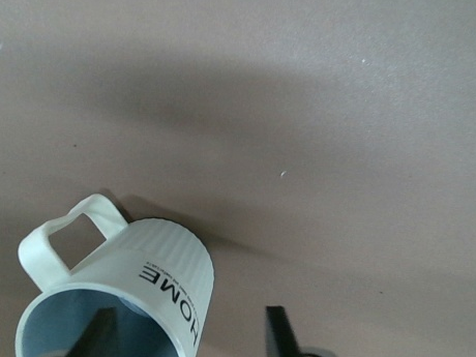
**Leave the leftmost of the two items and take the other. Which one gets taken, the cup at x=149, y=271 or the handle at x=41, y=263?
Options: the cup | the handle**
the cup

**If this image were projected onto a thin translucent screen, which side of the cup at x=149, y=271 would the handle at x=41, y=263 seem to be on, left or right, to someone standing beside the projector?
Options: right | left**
left

